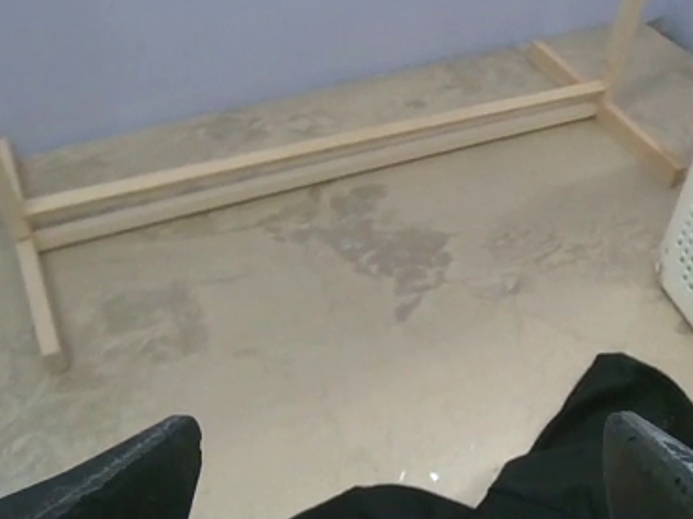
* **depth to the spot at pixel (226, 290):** 0.61m.
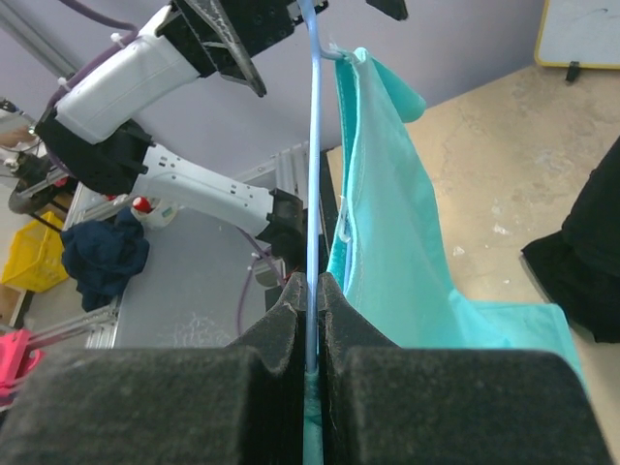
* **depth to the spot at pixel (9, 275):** 2.37m.
